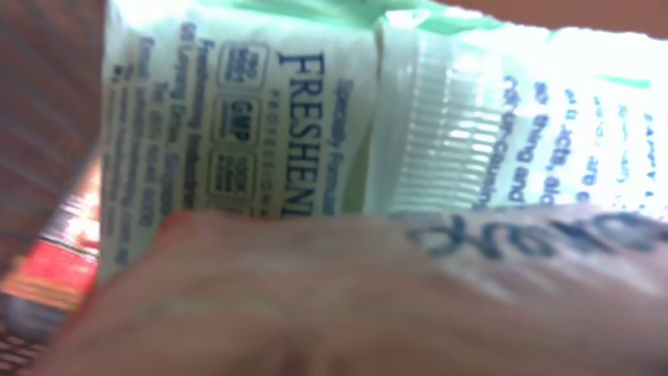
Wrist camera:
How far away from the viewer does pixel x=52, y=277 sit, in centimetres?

41.1 cm

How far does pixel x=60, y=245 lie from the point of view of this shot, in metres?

0.419 m

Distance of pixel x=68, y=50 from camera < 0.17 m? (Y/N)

N

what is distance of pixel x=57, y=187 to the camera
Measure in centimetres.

44.8 cm

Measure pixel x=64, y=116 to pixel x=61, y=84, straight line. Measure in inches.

1.7 in

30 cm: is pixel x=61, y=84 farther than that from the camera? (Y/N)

Y

